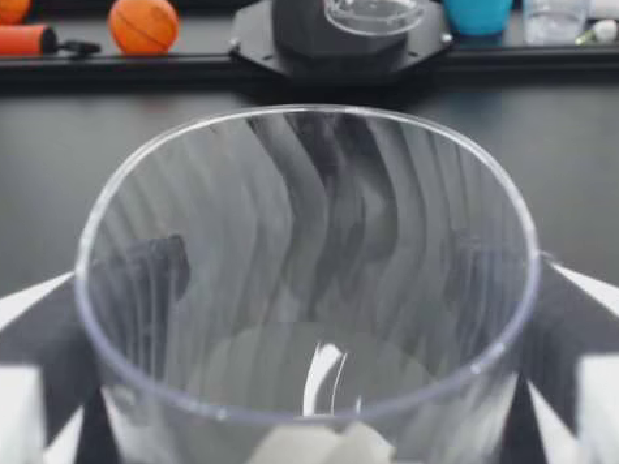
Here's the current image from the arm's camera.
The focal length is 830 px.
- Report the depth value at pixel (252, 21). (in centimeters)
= 76.8
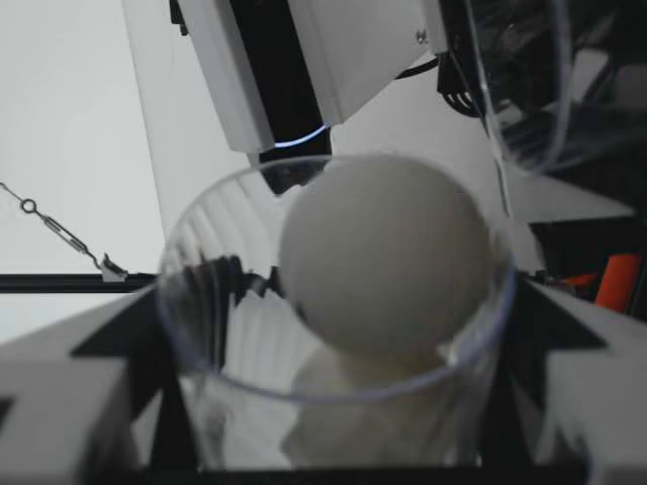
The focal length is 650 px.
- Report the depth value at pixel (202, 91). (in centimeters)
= 79.5
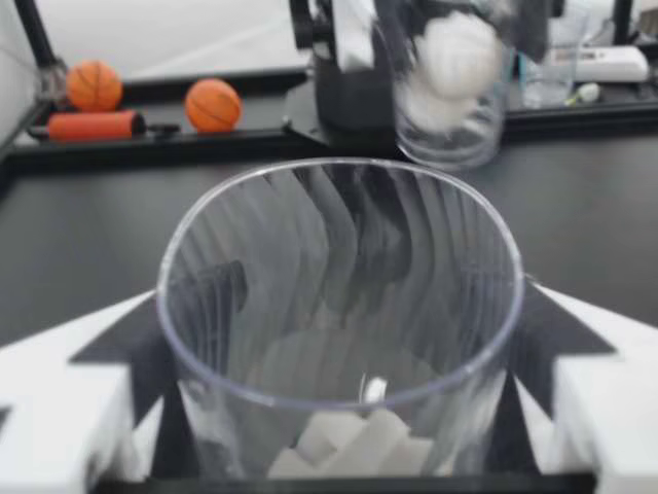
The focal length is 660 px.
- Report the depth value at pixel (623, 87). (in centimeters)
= 77.0
